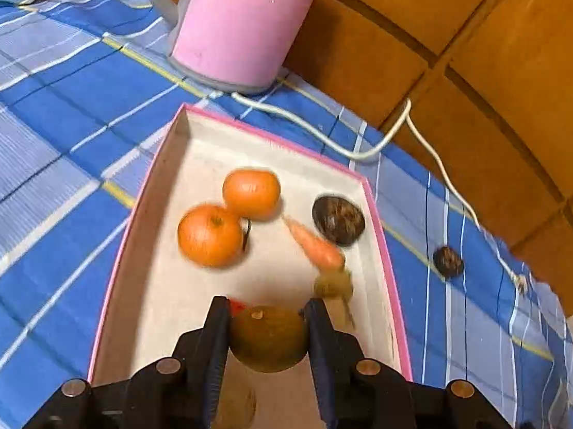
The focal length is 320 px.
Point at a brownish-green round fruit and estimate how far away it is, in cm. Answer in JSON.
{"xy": [269, 340], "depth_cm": 9.8}
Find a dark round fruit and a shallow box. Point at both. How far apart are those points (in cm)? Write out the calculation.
Dark round fruit: at (339, 220), depth ≈ 25.3 cm
Shallow box: at (137, 224), depth ≈ 17.7 cm
Difference in the image plane ≈ 13.5 cm
Depth difference = 25.3 - 17.7 = 7.6 cm
Straight-line distance = √(difference in the image plane² + depth difference²) = √(13.5² + 7.6²) = 15.5 cm
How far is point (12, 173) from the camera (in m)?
0.172
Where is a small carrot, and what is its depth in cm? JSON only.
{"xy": [316, 247], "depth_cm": 23.3}
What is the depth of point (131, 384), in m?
0.064
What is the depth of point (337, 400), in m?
0.066
